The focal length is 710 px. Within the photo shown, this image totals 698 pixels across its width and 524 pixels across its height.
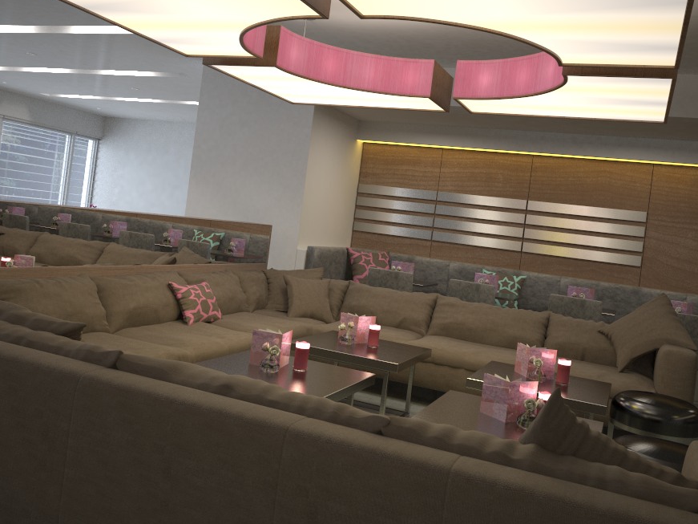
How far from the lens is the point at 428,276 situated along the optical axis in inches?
280

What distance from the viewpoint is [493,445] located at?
164 centimetres

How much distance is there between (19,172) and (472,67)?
9.69 meters

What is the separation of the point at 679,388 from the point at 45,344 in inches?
132

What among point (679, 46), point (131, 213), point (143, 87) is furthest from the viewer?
point (143, 87)

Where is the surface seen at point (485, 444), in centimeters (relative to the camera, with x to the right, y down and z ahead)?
(31, 41, 165)

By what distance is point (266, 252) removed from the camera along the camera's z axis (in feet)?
19.3

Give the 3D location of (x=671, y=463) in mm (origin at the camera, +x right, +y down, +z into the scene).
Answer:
(1103, 684, 2497)

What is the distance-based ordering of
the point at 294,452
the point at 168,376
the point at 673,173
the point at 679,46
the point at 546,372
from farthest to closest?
the point at 673,173, the point at 546,372, the point at 679,46, the point at 168,376, the point at 294,452

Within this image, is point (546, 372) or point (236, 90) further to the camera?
point (236, 90)

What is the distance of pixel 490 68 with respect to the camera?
3.97 metres

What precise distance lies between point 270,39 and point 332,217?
11.1 feet

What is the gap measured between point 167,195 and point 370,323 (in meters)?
8.93

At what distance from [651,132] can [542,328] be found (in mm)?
2339

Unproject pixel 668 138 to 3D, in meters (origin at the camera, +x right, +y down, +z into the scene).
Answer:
(2.80, -1.08, 6.20)

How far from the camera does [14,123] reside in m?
11.2

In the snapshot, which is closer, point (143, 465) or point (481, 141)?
point (143, 465)

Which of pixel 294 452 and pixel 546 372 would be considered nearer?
pixel 294 452

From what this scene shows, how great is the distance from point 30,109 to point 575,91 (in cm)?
1013

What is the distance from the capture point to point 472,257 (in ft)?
23.3

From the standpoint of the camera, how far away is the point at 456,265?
6999 millimetres

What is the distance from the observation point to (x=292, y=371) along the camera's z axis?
3221 millimetres

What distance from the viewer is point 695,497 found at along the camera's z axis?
1463 millimetres
